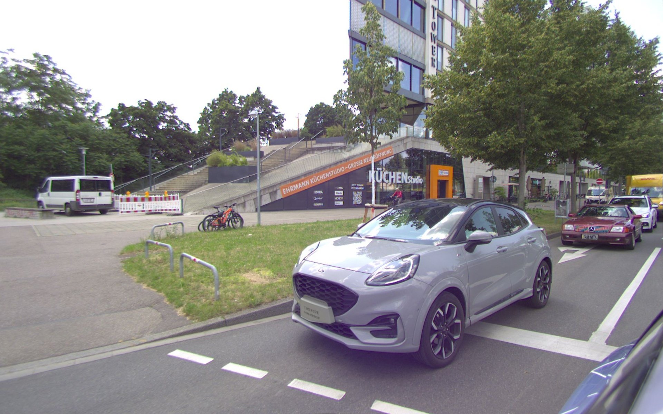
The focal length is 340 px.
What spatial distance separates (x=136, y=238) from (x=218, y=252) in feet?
13.8

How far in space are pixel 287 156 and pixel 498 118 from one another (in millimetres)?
19241

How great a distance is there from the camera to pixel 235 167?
81.7 feet

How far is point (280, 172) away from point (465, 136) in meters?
14.6

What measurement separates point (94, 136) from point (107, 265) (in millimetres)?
39370

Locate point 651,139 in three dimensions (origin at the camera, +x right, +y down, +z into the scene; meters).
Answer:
(29.97, -5.62, 31.66)

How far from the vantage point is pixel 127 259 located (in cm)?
755

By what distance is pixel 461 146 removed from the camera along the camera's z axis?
1438 centimetres

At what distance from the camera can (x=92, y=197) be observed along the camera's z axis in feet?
63.5

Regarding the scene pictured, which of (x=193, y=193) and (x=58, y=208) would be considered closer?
(x=58, y=208)

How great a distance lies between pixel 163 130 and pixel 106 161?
10063 mm

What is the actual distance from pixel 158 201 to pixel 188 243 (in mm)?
12157

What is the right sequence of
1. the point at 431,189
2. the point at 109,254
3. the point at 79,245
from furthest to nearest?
the point at 431,189, the point at 79,245, the point at 109,254

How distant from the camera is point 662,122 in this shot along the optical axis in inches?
1283

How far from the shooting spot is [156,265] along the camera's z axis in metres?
6.85

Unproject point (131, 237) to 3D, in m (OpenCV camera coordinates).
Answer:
(-6.20, 1.06, 10.85)

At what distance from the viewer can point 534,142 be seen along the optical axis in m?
15.3

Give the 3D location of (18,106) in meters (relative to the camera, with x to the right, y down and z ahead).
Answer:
(-34.93, -10.49, 38.74)

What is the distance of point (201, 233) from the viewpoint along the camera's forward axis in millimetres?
11195

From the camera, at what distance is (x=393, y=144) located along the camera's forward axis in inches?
1192

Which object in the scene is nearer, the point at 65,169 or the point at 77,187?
the point at 77,187

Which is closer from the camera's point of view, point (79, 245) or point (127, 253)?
point (127, 253)

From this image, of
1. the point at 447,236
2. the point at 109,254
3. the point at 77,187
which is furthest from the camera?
the point at 77,187
